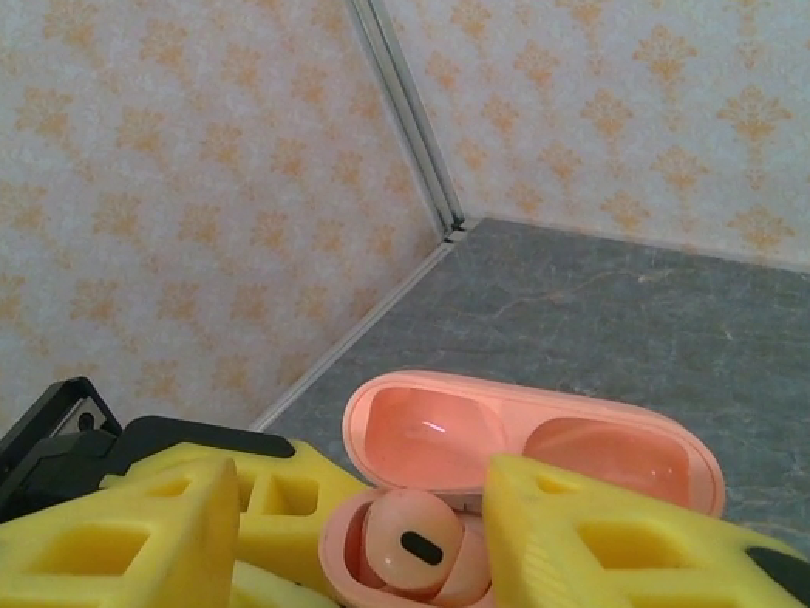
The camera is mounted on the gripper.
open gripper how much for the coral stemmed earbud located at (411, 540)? 1.6 cm
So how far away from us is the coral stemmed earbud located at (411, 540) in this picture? 9.8 cm
